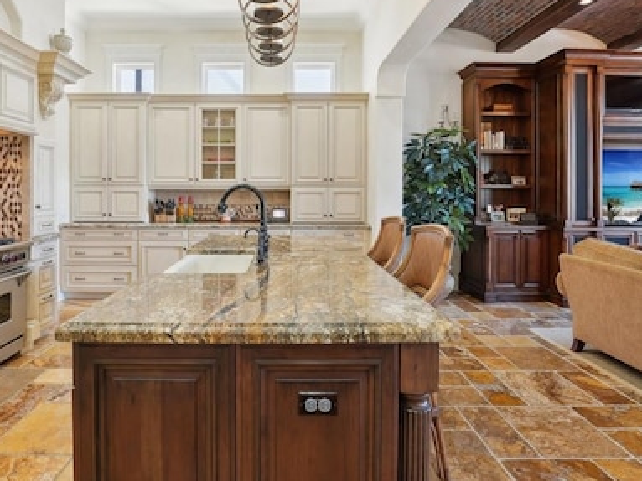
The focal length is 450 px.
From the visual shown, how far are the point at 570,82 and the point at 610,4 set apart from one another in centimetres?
89

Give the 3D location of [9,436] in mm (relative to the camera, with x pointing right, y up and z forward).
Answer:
(-1678, -1039, 2392)

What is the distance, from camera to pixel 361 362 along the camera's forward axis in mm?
1342

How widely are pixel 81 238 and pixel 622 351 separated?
5.49 metres

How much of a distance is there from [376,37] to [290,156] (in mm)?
1719

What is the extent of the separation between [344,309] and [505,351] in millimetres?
2984

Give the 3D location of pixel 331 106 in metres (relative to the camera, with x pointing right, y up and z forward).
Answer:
(0.11, 1.70, 5.50)

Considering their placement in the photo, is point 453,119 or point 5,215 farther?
point 453,119

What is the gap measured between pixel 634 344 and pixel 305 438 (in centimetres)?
300

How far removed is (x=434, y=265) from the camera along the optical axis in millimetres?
2135

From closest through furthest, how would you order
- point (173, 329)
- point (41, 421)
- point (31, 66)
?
1. point (173, 329)
2. point (41, 421)
3. point (31, 66)

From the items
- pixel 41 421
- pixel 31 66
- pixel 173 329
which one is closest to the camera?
pixel 173 329

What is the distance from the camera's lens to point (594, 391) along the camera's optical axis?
3.24 m

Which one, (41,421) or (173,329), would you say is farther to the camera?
(41,421)

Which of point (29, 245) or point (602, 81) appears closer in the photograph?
point (29, 245)

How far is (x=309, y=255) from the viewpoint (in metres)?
2.60

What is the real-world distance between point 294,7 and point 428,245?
4.97 feet

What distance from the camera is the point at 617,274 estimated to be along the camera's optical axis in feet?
11.2

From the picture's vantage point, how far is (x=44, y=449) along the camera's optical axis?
230 cm

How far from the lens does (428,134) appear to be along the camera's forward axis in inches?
215

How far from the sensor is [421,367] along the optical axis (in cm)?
135

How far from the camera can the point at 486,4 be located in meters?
4.82

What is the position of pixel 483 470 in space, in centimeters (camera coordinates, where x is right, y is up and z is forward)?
(75, -106, 229)
